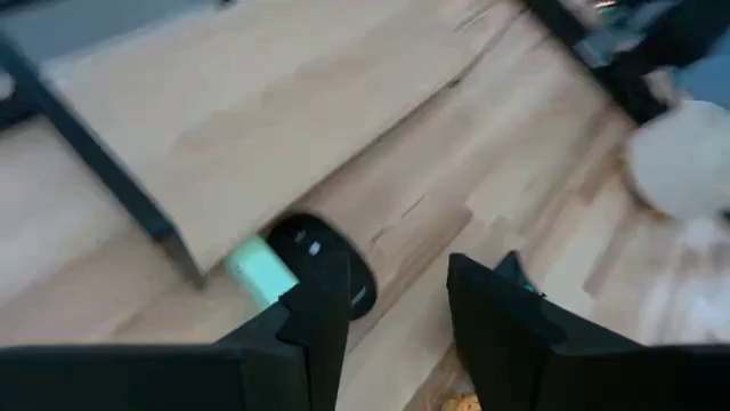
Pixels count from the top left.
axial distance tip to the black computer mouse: 8.3 inches.
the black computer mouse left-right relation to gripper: Left.
